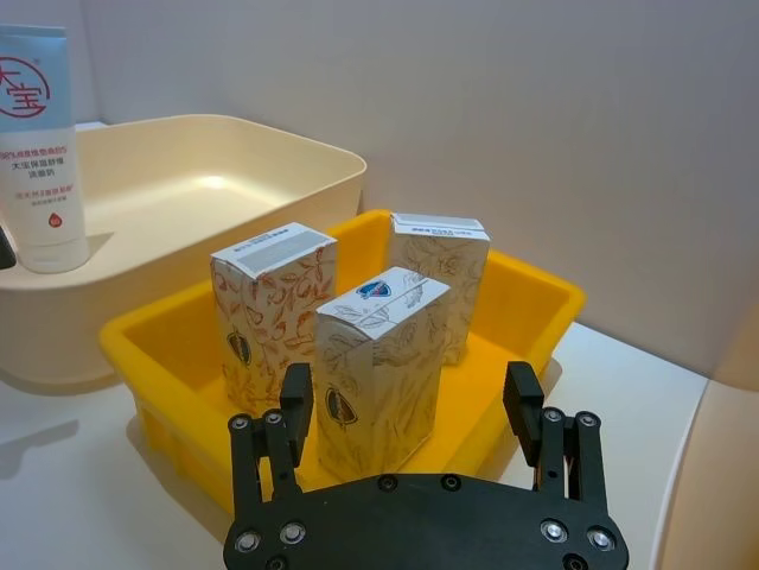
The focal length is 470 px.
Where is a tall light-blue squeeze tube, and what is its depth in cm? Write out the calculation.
Position in the image: (42, 144)
Edge pixels: (22, 25), (48, 273)
Size in the image = √((48 − 22)² + (273 − 25)²) = 249 px
True size ≈ 17.7 cm
Depth = focal length × true size ÷ size in the image = 470 × 17.7 ÷ 249 = 33.4 cm
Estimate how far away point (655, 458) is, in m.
0.291
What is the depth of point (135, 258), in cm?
41.5
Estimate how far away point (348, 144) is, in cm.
49.1
